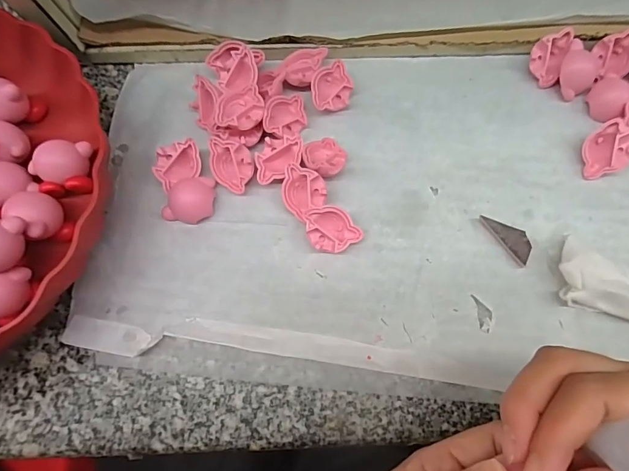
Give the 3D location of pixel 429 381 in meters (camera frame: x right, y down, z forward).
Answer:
(0.067, 0.085, 0.222)

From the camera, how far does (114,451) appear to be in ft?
0.763

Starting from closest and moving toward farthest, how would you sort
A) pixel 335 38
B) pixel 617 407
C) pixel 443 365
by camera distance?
pixel 617 407, pixel 443 365, pixel 335 38

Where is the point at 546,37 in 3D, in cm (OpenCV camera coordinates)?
(15.7, -13.4, 24.9)

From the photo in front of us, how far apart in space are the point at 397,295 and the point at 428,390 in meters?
0.057

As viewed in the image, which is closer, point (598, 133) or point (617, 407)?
point (617, 407)

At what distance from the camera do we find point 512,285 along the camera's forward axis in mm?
227

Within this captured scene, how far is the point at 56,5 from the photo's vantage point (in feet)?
0.871

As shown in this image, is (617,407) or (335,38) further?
(335,38)

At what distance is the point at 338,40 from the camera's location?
26.9 centimetres

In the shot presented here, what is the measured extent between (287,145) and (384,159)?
6.5cm

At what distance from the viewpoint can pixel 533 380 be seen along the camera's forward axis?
0.141m

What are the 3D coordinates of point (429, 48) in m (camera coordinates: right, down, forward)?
(0.082, -0.132, 0.268)

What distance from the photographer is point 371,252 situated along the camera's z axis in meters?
0.243

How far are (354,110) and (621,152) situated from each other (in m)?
0.175

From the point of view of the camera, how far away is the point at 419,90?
270 millimetres

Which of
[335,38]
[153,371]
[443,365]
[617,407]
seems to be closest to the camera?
[617,407]

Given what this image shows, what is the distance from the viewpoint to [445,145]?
10.09 inches

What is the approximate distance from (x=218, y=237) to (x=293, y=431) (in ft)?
0.413

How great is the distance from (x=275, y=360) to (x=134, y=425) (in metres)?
0.087

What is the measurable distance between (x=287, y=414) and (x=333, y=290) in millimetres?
75

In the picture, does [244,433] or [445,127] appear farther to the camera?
[445,127]

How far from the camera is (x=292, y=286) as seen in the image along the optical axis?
0.241 m
